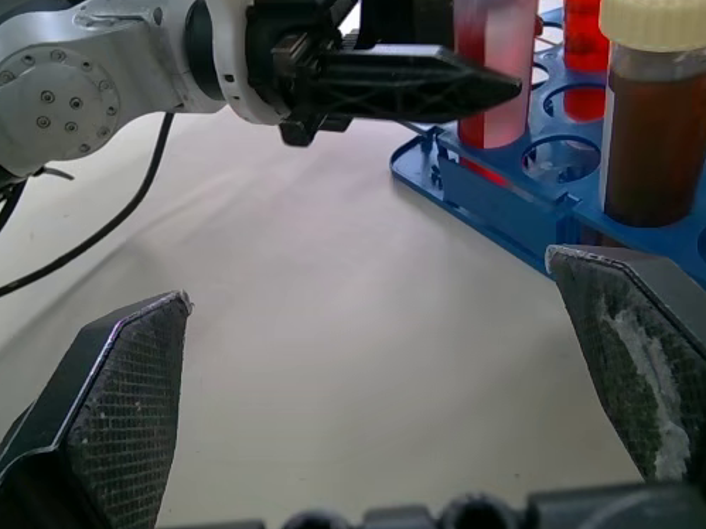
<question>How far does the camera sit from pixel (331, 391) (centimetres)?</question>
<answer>22.1 centimetres.</answer>
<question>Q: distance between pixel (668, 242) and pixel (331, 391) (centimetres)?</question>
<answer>12.9 centimetres.</answer>
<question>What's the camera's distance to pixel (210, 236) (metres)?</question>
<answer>0.304 metres.</answer>
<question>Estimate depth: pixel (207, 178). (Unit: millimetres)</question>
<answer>344 millimetres.</answer>
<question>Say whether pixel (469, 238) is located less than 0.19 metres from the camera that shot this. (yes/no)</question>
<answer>No.</answer>
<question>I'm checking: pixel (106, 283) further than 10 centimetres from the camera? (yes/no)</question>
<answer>Yes.</answer>
